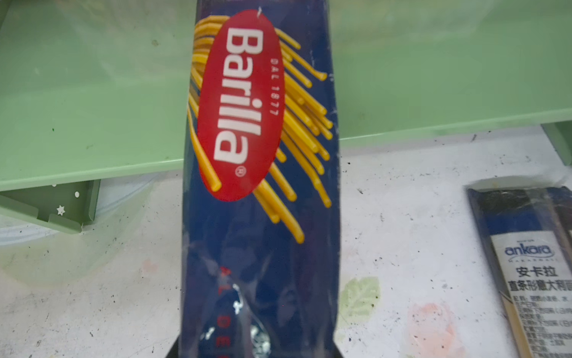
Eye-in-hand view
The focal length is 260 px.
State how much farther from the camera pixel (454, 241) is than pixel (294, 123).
About 6.7 inches further away.
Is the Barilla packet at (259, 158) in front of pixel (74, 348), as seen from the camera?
yes
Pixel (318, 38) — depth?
Somewhere near 3.5 inches.
